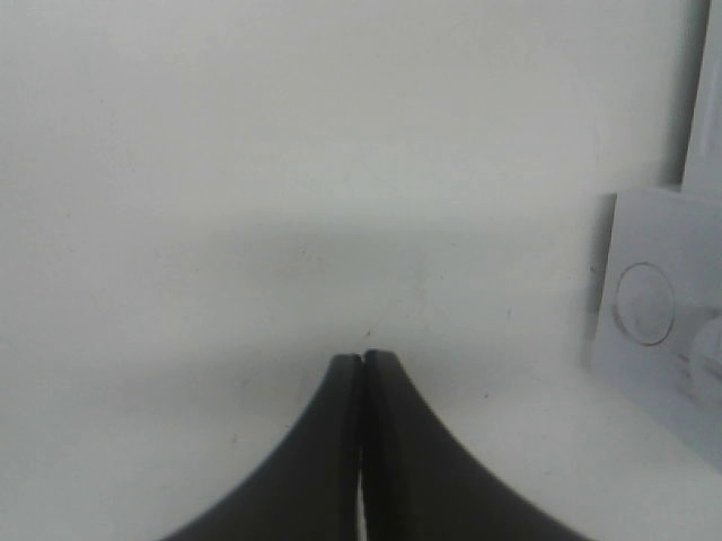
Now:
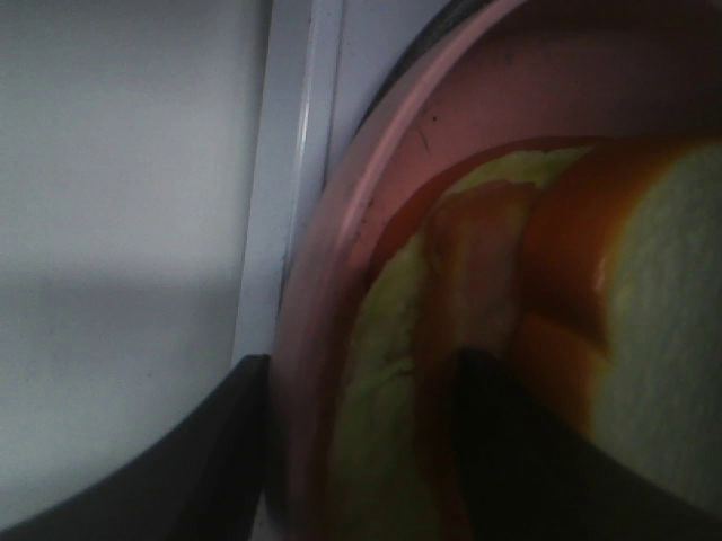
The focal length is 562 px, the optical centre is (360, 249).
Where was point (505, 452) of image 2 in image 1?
on the gripper
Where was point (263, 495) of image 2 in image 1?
on the gripper
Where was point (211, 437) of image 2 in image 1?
on the gripper
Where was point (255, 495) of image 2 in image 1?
on the gripper
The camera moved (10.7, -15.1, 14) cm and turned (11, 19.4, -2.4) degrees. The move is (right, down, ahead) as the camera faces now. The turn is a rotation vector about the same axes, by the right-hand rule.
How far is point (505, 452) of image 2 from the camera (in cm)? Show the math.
In image 1: it moves with the camera, so can't triangulate
Estimated depth ≈ 8.7 cm
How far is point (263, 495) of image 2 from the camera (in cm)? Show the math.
In image 1: it moves with the camera, so can't triangulate
Estimated depth ≈ 10.9 cm
